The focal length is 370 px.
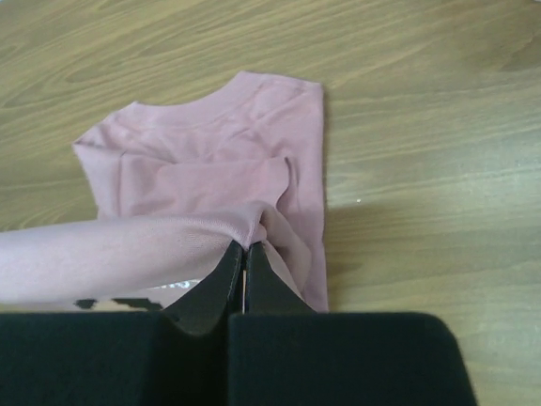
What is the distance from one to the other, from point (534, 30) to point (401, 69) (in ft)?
0.294

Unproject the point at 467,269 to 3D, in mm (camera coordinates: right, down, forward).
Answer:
(146, 49, 276)

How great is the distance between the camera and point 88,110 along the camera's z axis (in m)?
0.420

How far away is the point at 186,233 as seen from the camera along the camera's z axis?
14.9 centimetres

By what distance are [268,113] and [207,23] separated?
118mm

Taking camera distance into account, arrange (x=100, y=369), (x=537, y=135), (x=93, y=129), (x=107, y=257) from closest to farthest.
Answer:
(x=100, y=369) → (x=107, y=257) → (x=537, y=135) → (x=93, y=129)

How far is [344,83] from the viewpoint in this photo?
0.310m

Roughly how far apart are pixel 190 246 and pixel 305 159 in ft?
0.620

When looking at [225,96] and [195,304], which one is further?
[225,96]

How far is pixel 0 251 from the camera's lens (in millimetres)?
186

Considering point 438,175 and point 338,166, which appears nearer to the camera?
point 438,175

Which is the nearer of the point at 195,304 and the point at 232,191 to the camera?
the point at 195,304

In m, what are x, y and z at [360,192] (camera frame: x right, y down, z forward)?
(0.074, -0.009, 0.306)

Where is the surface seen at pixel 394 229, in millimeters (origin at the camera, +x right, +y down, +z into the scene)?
(99, 21, 295)

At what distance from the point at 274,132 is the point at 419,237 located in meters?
0.148

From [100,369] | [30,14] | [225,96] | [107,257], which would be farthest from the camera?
[30,14]

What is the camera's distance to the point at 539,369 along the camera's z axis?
0.259 m

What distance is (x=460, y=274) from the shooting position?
278 millimetres

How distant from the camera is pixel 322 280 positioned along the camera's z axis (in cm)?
30.5

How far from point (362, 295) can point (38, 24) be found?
499 millimetres

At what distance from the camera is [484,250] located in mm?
272

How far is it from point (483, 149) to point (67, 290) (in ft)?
0.931

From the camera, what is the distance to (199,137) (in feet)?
1.187
